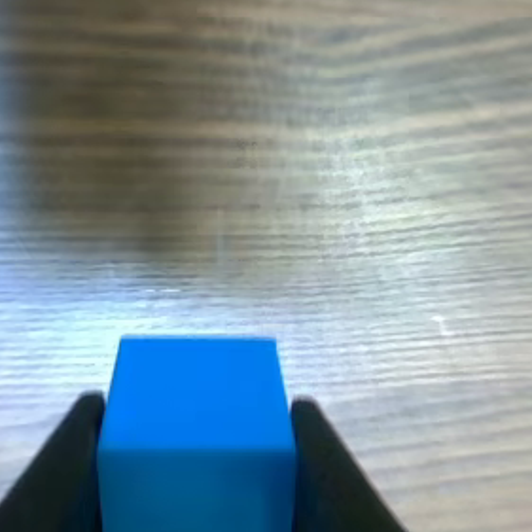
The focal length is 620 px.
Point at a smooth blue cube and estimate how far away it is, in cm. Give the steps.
Pixel: (194, 453)
Edge pixels: (97, 457), (294, 457)
Span in pixels = 294 - 97 = 197 px
Real span ≈ 2.5 cm
Distance = focal length × real span / span in pixels = 620 × 2.5 / 197 = 7.9 cm
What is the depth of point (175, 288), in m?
0.139
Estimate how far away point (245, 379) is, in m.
0.092
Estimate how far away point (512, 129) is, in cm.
12.8
